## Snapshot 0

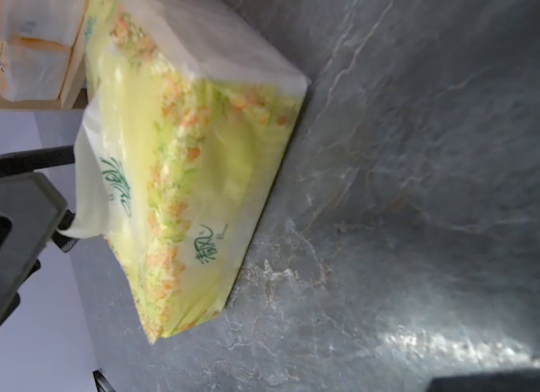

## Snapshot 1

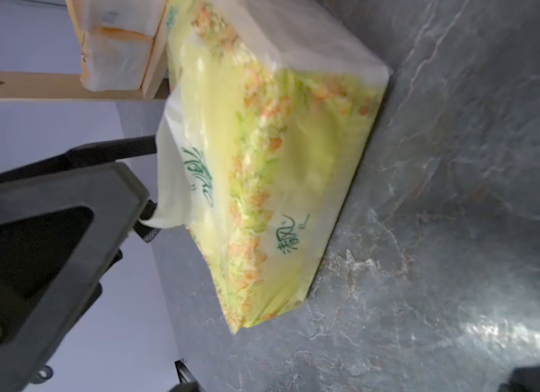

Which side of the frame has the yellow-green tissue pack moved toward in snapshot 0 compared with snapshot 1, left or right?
left

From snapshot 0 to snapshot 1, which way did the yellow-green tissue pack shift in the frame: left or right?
right

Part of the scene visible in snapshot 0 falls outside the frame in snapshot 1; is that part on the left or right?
right

